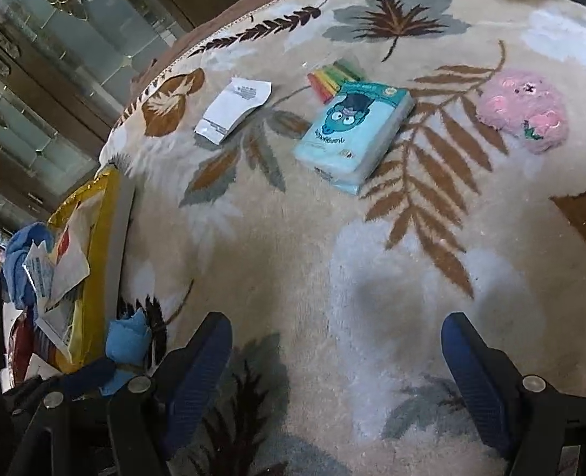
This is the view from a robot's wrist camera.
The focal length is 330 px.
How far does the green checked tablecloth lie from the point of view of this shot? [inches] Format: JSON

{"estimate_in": null}

Find a pink plush and give the pixel. Format: JSON

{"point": [524, 111]}

is there a teal pack here
Format: JSON

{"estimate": true}

